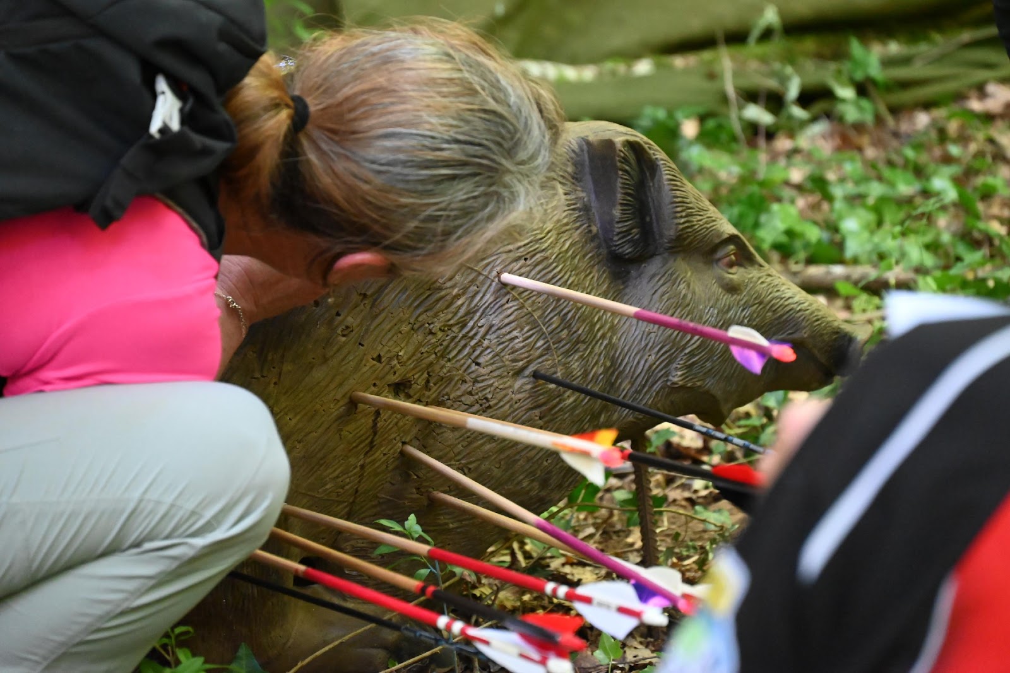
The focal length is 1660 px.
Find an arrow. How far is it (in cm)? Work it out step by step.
Location: (586, 600)
Edge pixels: (286, 506), (668, 620)
Span in pixels = √((668 − 286)² + (620 − 506)²) = 399 px
Real span ≈ 47.0 cm
Distance = focal length × real span ÷ span in pixels = 1660 × 47.0 ÷ 399 = 195.5 cm
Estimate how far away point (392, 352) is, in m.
2.366
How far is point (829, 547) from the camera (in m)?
1.500
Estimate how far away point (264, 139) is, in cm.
191.6
